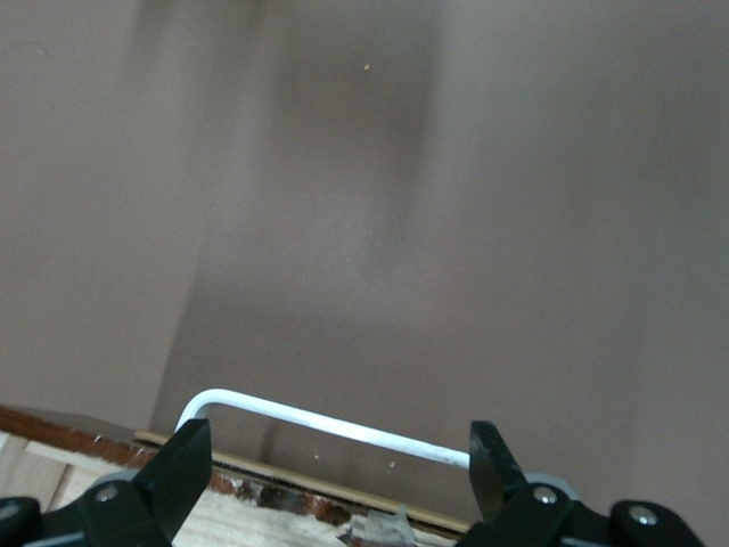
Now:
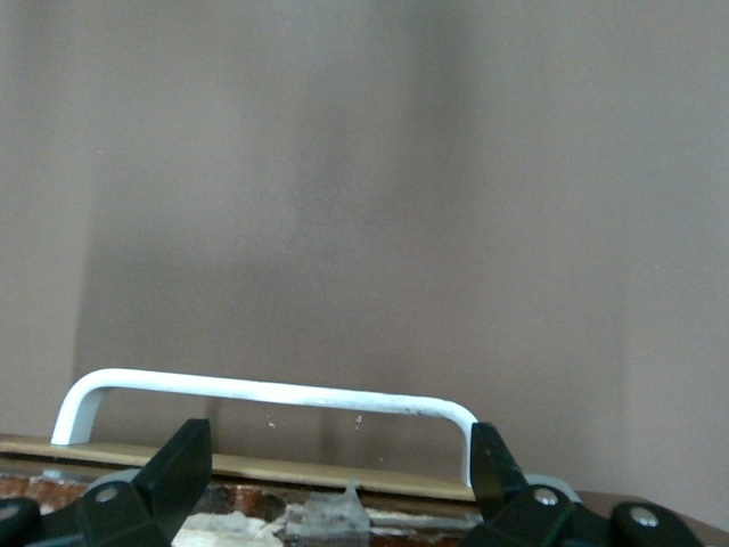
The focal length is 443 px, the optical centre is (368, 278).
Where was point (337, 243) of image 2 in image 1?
[395, 310]
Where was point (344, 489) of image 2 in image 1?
[393, 512]
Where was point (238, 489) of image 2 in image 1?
[315, 498]
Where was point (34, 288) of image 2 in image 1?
[142, 310]
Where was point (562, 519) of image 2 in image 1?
on the gripper
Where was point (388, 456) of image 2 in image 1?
[413, 501]
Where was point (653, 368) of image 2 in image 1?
[658, 462]
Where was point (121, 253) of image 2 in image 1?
[216, 292]
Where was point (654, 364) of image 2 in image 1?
[659, 458]
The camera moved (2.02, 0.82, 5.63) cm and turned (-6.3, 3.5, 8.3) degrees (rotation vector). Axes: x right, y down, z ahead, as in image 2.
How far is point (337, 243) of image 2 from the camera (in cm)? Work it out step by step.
In image 1: (395, 310)
Lens distortion: small
Corrected for the turn = (395, 310) rotated by (6.3, -3.5, -8.3) degrees = (369, 259)
Shift in x = 369 − 337 = 32 px
Pixels from centre = 369 − 368 = 1 px
Depth = (focal length × move right − pixels from centre × move ahead) ÷ shift = (443 × 2.02 − 1 × 5.63) ÷ 32 = (894.86 − 5.63) ÷ 32 = 889.23 ÷ 32 = 27.8 cm
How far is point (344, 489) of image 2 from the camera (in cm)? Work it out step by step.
In image 1: (393, 512)
Lens distortion: small
Corrected for the turn = (393, 512) rotated by (6.3, -3.5, -8.3) degrees = (394, 449)
Shift in x = 394 − 344 = 50 px
Pixels from centre = 394 − 368 = 26 px
Depth = (focal length × move right − pixels from centre × move ahead) ÷ shift = (443 × 2.02 − 26 × 5.63) ÷ 50 = (894.86 − 146.38) ÷ 50 = 748.48 ÷ 50 = 15.0 cm
